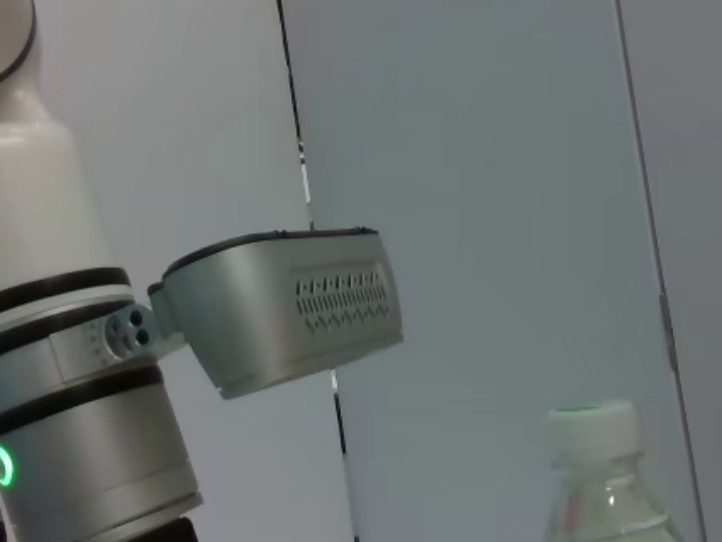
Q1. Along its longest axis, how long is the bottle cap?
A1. About 3.1 cm.

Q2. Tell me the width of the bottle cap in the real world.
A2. About 2.0 cm.

